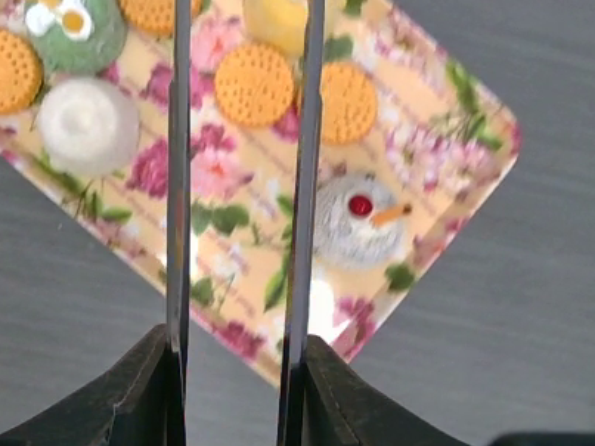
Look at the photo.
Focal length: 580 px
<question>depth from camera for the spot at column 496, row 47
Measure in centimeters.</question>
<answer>Roughly 37.9 centimeters</answer>
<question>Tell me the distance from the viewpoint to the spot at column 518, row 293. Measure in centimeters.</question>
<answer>Roughly 37.1 centimeters</answer>
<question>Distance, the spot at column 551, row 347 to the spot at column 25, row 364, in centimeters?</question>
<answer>Roughly 32.4 centimeters</answer>
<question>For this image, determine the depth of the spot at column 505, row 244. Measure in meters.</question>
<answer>Roughly 0.372 meters</answer>
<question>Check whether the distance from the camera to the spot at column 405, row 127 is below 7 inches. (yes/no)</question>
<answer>No</answer>
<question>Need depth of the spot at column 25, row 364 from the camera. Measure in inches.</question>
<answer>Roughly 12.7 inches</answer>
